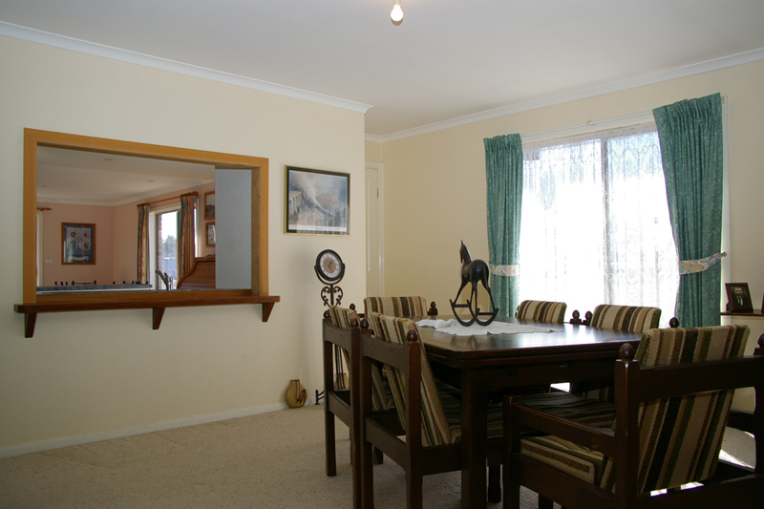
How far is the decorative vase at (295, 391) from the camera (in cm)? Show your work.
Edge pixels: (296, 379), (296, 408)
Actual span ~ 21.4 cm
Span in the image = 408 - 379 = 29 px
Focal length ~ 570 px
Distance = focal length * actual span / span in the image = 570 * 21.4 / 29 = 420.6 cm
